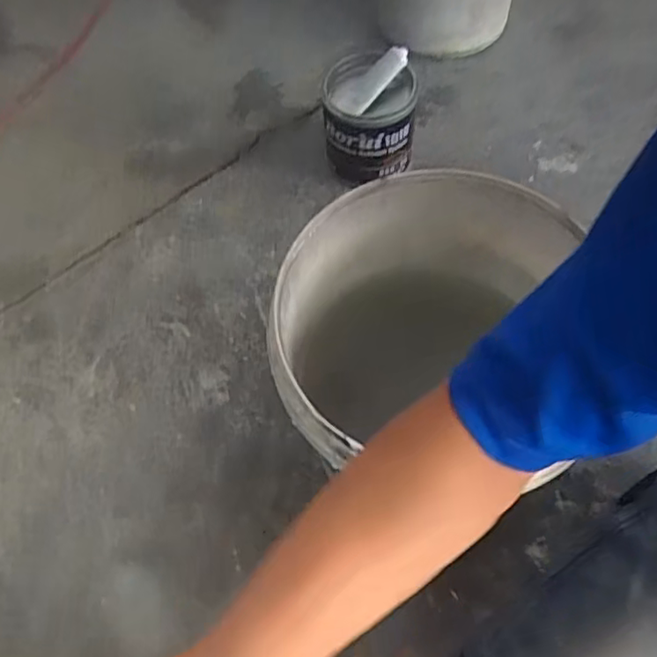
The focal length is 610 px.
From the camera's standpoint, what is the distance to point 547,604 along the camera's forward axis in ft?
1.731

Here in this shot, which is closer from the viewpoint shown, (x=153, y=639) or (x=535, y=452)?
(x=535, y=452)

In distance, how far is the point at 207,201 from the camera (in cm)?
105.3

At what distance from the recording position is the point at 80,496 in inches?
32.38

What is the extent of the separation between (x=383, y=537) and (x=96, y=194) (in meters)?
0.965

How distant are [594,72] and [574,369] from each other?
102.1 centimetres

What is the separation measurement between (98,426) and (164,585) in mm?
244

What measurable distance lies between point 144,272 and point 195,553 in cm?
44.9

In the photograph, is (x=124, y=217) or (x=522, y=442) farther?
(x=124, y=217)

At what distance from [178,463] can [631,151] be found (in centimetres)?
89.9

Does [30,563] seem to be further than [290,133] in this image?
No

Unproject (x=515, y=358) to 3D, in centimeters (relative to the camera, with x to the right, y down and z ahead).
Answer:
(9.8, 1.6, 31.9)

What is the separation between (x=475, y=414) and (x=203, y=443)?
0.597 meters

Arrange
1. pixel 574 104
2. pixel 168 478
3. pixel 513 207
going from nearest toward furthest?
pixel 513 207 < pixel 168 478 < pixel 574 104

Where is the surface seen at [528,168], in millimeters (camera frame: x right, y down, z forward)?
(350, -279, 1068)

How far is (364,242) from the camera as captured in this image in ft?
2.186

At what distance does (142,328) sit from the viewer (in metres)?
0.922

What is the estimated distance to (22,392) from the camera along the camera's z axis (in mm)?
884

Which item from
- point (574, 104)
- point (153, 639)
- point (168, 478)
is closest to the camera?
point (153, 639)

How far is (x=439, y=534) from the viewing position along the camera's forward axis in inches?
12.58

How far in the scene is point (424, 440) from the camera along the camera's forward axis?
0.319 m

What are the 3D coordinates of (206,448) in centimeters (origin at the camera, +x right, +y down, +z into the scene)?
(-16.9, 16.7, 84.9)

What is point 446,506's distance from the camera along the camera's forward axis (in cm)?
31.9
